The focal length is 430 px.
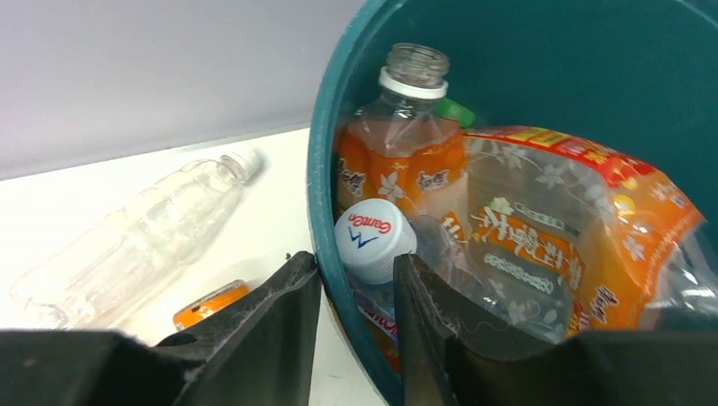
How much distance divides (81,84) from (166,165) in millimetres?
111

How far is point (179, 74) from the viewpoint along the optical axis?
325 mm

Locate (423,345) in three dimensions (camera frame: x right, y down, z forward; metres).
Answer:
(0.014, 0.030, 0.090)

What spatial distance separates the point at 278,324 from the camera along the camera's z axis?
8.6 cm

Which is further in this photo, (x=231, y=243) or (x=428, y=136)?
(x=231, y=243)

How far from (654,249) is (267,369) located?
0.16m

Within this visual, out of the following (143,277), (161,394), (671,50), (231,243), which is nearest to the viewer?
(161,394)

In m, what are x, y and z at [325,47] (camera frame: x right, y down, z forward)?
(-0.028, -0.131, 0.357)

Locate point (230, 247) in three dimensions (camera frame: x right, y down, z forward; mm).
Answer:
(-117, 41, 387)

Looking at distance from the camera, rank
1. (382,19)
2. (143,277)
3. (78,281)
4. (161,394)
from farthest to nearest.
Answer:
(143,277) → (78,281) → (382,19) → (161,394)

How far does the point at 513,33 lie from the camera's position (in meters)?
0.23

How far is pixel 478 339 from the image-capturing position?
2.87 inches

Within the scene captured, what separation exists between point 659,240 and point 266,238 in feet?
1.02

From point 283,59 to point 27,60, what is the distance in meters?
0.17

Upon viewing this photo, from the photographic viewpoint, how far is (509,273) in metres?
0.19

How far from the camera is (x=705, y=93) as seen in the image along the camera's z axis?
218 mm

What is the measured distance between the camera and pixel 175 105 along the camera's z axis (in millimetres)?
359

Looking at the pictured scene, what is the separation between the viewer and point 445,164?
0.19 metres

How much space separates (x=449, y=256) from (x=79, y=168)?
356 mm

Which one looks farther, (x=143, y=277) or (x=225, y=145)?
(x=225, y=145)

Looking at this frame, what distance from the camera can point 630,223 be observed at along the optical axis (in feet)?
0.55

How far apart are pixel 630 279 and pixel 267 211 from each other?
1.035ft

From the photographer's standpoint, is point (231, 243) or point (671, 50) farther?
point (231, 243)
